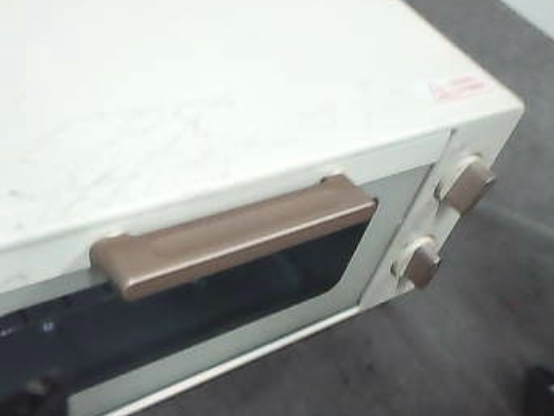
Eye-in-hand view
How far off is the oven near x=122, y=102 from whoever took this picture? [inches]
13.2 in.
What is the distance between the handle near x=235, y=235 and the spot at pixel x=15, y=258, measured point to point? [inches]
3.5 in.
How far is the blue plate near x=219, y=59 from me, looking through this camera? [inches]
Not found.
